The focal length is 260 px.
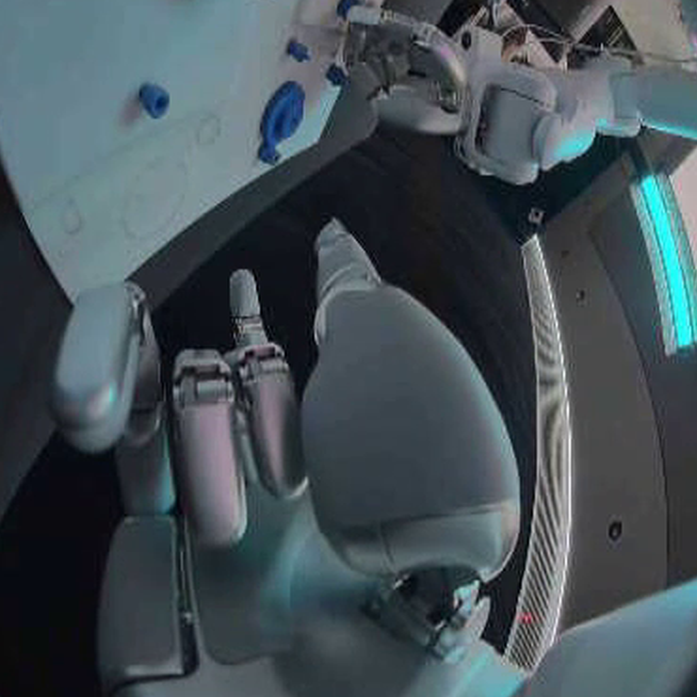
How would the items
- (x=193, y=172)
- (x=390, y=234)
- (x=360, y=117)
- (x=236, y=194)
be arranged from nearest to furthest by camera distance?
(x=193, y=172) < (x=236, y=194) < (x=360, y=117) < (x=390, y=234)

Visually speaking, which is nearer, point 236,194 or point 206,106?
point 206,106

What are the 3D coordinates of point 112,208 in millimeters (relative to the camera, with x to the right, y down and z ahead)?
(-153, -72, 107)

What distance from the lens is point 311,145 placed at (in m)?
0.362

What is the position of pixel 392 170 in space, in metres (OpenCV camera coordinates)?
(0.293, -0.865, 1.395)

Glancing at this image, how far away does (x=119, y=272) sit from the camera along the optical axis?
0.148 m

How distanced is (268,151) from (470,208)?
206.8 cm

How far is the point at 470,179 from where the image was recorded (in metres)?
2.113

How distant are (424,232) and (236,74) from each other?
4.471 ft

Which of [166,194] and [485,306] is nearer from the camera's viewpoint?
[166,194]

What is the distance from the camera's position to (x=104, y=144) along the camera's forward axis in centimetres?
7.0

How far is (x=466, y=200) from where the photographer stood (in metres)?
1.849

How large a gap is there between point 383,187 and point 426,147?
0.966 m

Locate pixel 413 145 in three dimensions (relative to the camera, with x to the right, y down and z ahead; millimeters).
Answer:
(547, -1252, 1711)

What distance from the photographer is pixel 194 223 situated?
221 millimetres

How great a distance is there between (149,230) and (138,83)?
0.114 metres

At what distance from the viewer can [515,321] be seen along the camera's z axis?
63.63 inches

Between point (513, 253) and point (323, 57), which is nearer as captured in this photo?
point (323, 57)

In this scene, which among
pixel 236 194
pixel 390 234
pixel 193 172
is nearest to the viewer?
pixel 193 172

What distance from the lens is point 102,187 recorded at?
9.1 centimetres

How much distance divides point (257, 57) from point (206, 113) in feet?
0.183

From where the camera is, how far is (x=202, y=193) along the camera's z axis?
194 mm

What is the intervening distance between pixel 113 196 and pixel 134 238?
46 millimetres
